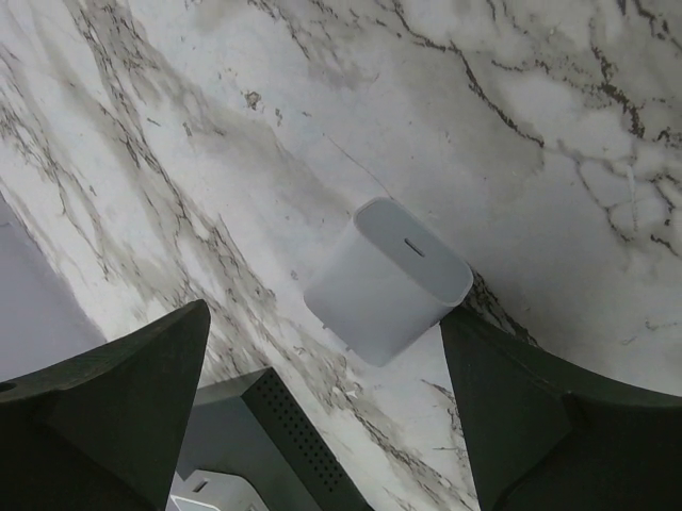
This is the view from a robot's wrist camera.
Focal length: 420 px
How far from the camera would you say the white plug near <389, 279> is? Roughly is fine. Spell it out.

thirteen centimetres

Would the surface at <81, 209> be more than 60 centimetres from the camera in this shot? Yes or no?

no

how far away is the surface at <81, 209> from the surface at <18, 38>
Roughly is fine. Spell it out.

ten centimetres

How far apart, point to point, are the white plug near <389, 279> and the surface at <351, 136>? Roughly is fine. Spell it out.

five centimetres

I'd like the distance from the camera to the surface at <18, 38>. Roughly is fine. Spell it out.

twenty-two centimetres

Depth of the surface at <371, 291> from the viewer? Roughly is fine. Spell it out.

thirteen centimetres

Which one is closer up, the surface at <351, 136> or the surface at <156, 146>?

the surface at <351, 136>

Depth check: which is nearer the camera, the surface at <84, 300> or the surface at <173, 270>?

the surface at <173, 270>

